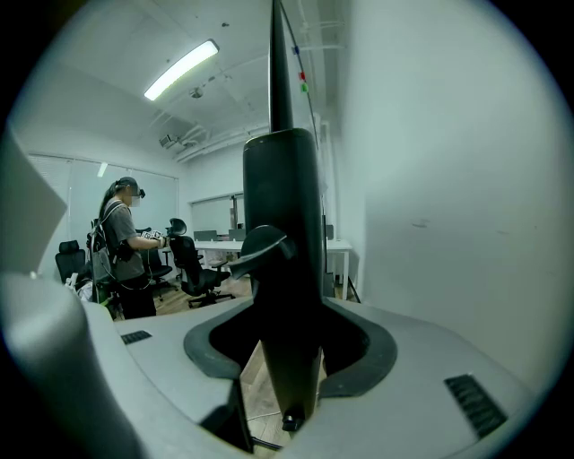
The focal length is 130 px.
The range from the camera to pixel (352, 113) is 128cm.
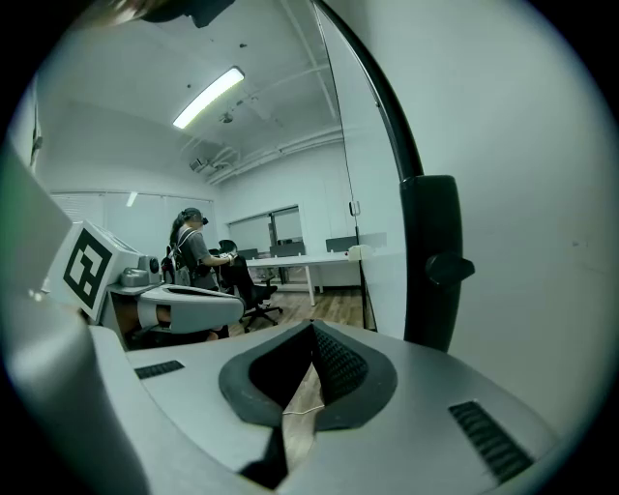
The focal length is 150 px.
The range from the camera to pixel (287, 161) is 284cm.
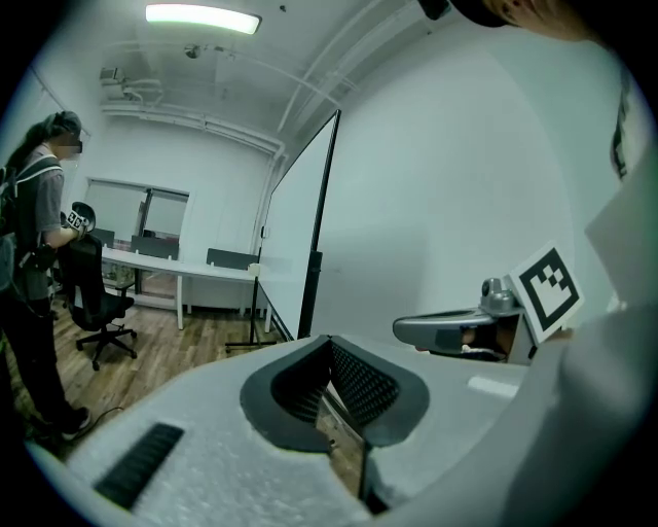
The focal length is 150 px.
The range from the camera to pixel (308, 117) is 215cm.
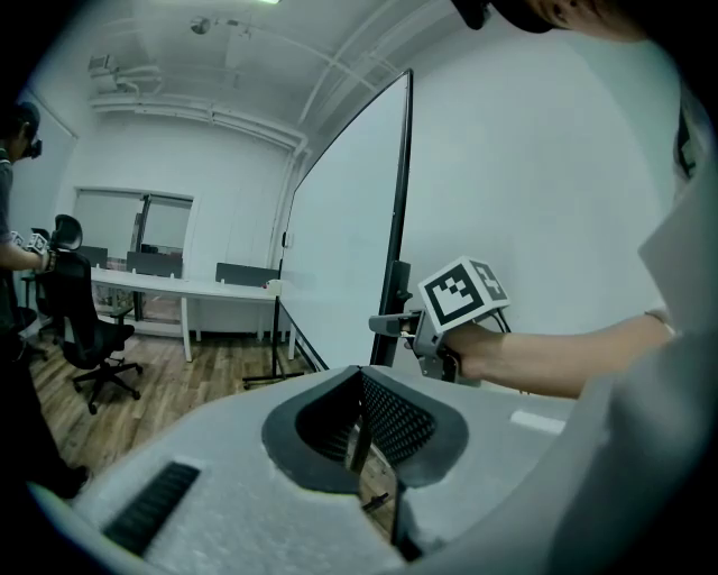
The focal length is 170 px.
The range from the camera to pixel (231, 286) is 168cm.
